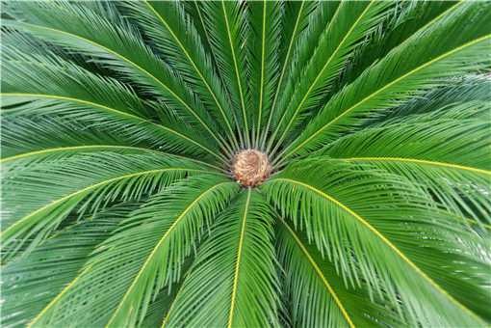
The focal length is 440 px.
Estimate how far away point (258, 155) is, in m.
1.667
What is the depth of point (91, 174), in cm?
113.9
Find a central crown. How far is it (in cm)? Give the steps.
Pixel: (250, 167)
Endpoints: (232, 168), (271, 167)
Size in pixels = sqrt((271 - 232)^2 + (168 - 167)^2) = 39 px
True size ≈ 14.0 cm
Depth = focal length * true size / size in pixels = 440 * 14.0 / 39 = 157.9 cm
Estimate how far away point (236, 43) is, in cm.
149.5
